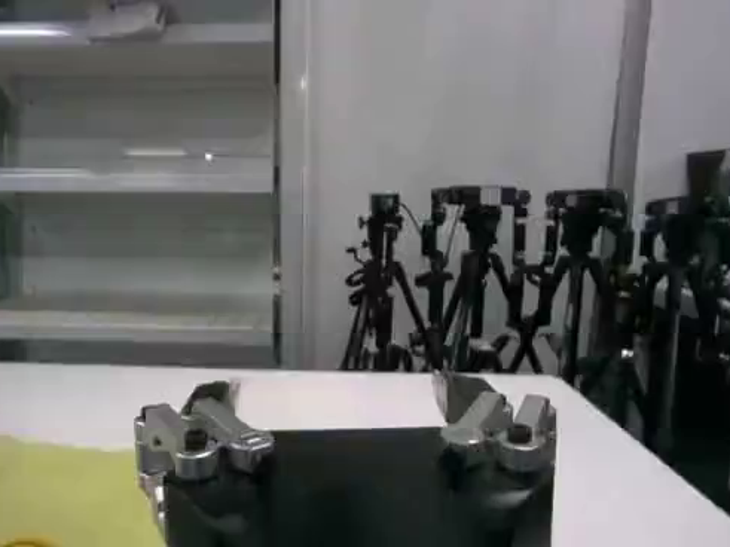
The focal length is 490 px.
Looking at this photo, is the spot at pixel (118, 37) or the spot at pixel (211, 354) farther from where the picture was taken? the spot at pixel (211, 354)
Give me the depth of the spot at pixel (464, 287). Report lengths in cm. about 132 cm
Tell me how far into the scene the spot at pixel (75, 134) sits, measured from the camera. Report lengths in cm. about 150 cm
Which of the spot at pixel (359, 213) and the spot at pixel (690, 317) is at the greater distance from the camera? the spot at pixel (359, 213)
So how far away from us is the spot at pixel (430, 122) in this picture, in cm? about 172 cm
